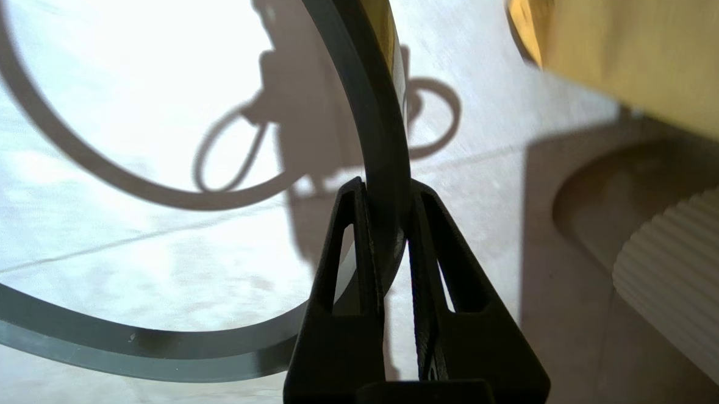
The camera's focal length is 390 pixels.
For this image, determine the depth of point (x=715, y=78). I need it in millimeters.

213 mm

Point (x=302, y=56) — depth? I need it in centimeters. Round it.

32 cm

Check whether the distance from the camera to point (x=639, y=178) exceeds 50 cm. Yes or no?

No

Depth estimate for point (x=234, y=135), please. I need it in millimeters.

334 mm

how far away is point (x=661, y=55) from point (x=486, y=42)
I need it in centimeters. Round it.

14 cm

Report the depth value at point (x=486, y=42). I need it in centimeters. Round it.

33 cm

